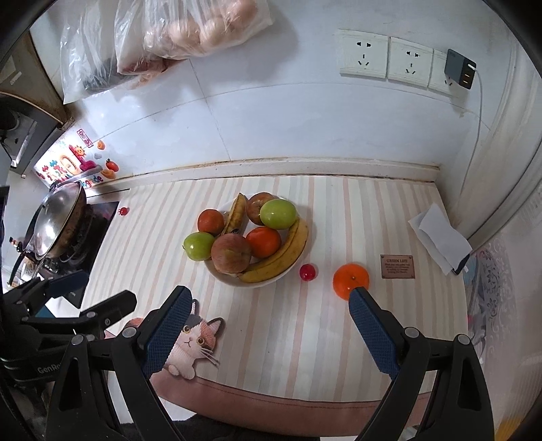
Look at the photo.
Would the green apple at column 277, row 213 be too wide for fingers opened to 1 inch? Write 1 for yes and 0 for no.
1
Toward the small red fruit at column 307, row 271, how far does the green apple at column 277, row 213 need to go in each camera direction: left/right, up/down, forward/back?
2.1 inches right, 4.0 inches down and 0.3 inches forward
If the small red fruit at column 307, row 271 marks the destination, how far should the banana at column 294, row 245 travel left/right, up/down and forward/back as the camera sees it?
1.0 inches right, 1.8 inches down and 0.4 inches forward
